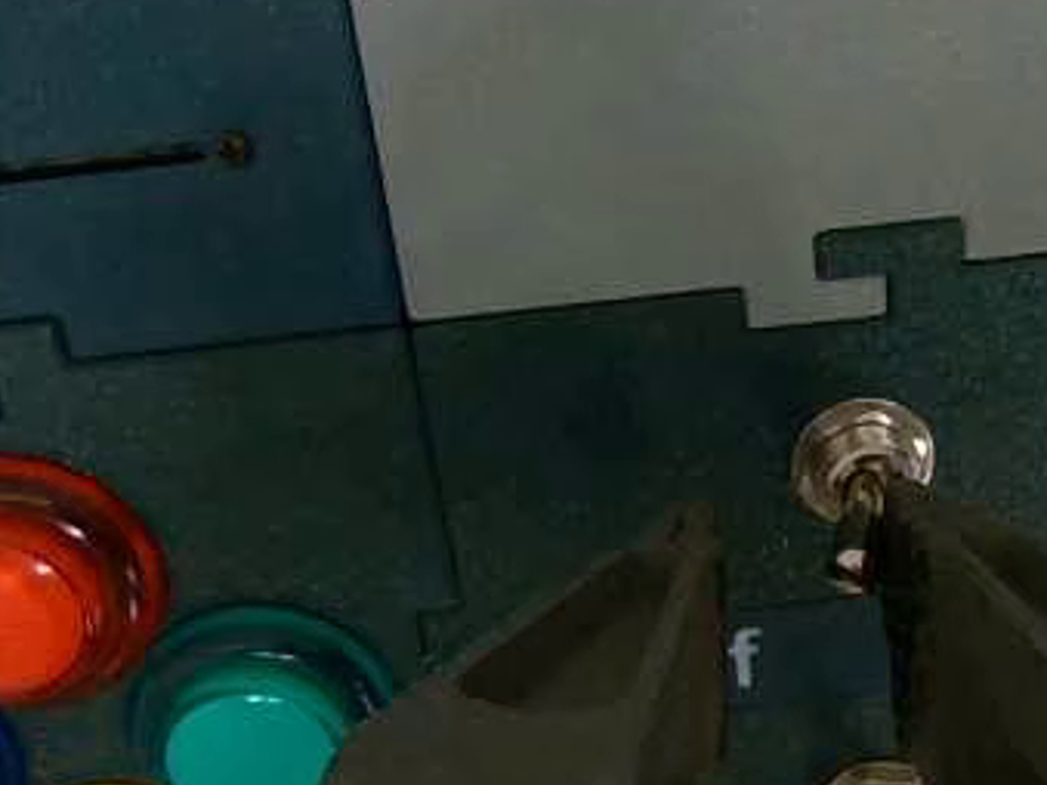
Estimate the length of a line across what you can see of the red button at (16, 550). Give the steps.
Actual size ≈ 2.8 cm
Opposite edges: (16, 458), (16, 703)
Apparent size = 703 − 458 = 245 px
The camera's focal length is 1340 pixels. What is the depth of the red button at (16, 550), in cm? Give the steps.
Depth = focal length × actual size ÷ apparent size = 1340 × 2.8 ÷ 245 = 15.3 cm
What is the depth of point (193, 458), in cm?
15.4
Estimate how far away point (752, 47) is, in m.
0.142
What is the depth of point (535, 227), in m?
0.147
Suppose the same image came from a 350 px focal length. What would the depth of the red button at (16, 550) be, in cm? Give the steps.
Depth = focal length × actual size ÷ apparent size = 350 × 2.8 ÷ 245 = 4.0 cm
